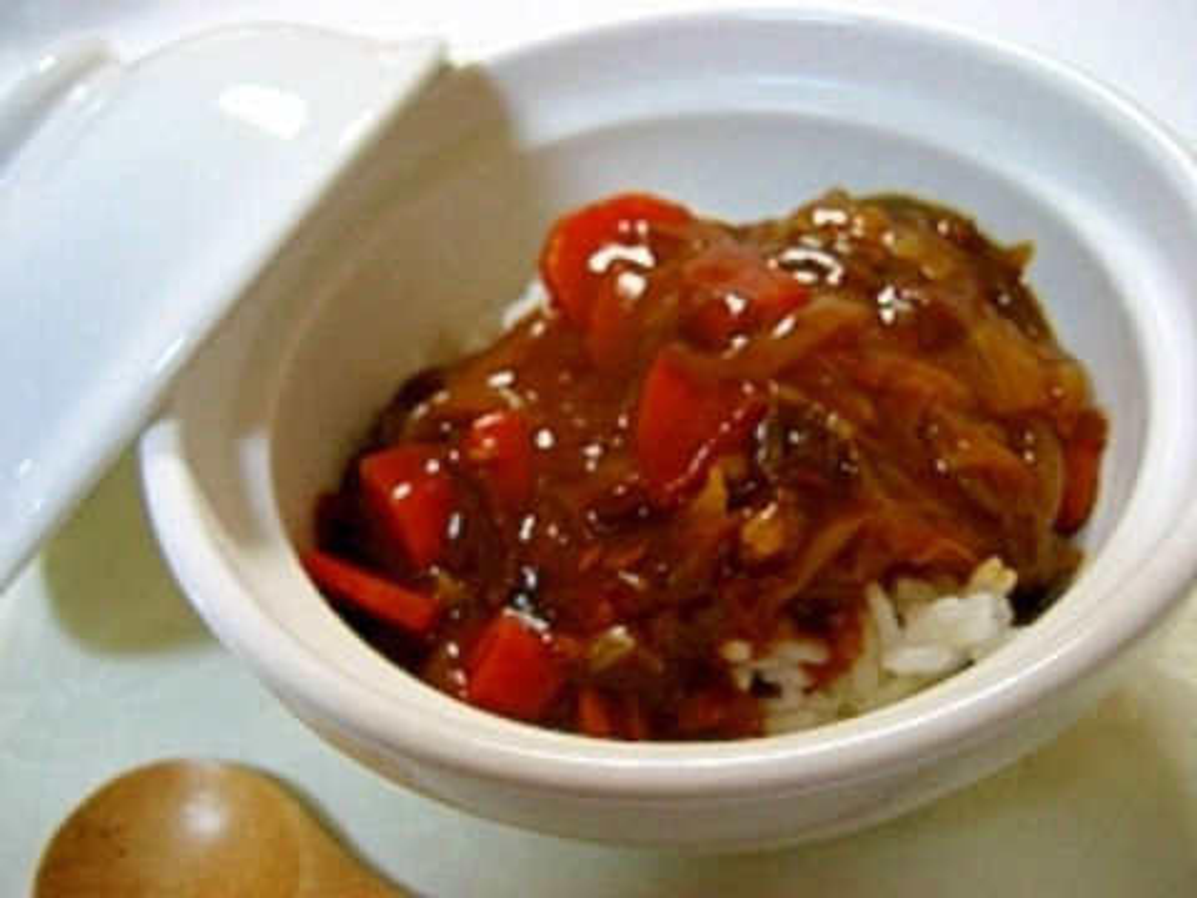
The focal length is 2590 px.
**Distance of the chopped vegetable in sauce from the lens? (Unit: centimeters) Number only.**
39.4

**Is the point at (x=769, y=3) nearer to the point the photo was taken from than the point at (x=751, y=337)? (Y/N)**
N

**Compute the depth of the point at (x=499, y=140) in camera coordinates. (Unit: centimeters) Number only.**
46.7

**From the camera, how far is the point at (x=701, y=73)? (Unit: centimeters) Number only.**
47.0

**For the log: distance between the point at (x=499, y=140) and the chopped vegetable in sauce near (x=709, y=462)? (Unit: centimeters) Number only.**
9.9

